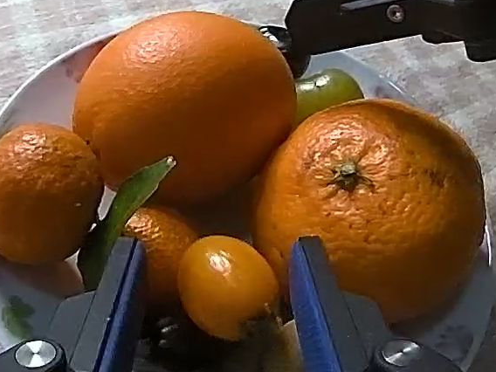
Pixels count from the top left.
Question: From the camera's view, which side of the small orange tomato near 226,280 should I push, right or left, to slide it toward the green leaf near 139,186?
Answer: right

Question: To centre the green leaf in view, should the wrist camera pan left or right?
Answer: left

